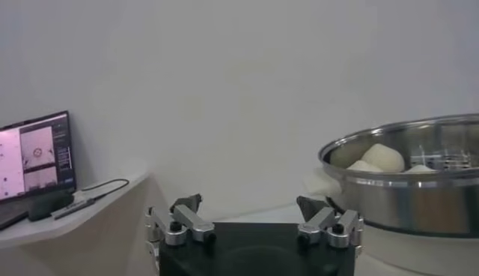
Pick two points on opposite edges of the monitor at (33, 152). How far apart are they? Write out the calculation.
Physical size ≈ 24.2 cm
Edge pixels: (30, 120), (38, 193)
Size in the image = √((38 - 30)² + (193 - 120)²) = 73 px
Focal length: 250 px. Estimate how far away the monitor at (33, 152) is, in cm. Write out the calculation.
Distance from the camera = focal length · physical size / size in the image = 250 · 24.2 / 73 = 82.9 cm
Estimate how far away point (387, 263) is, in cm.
32.5
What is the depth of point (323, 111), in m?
0.702
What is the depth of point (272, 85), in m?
0.713
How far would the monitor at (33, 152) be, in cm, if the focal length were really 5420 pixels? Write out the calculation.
Distance from the camera = focal length · physical size / size in the image = 5420 · 24.2 / 73 = 1796.8 cm
